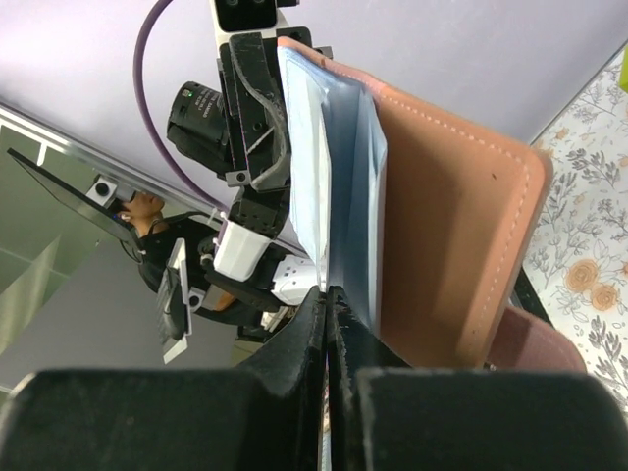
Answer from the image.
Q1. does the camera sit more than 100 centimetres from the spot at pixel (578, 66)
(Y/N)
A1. N

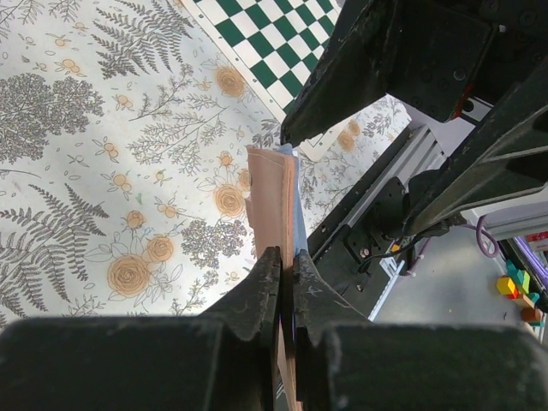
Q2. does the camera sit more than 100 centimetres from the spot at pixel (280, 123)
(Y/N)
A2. N

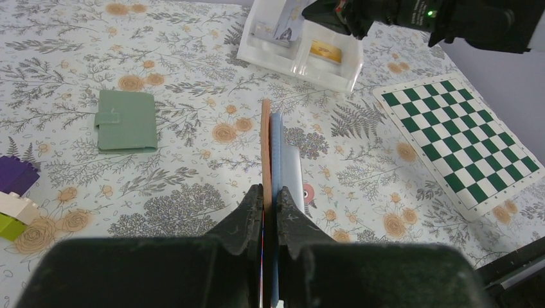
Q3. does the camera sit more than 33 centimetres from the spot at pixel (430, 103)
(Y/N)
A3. Y

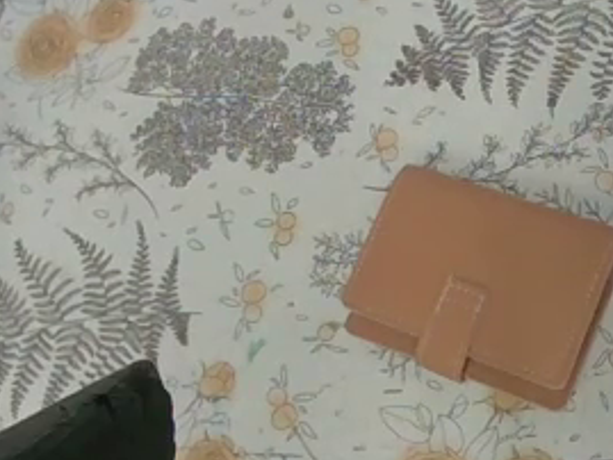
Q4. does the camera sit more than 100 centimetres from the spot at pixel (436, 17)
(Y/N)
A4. N

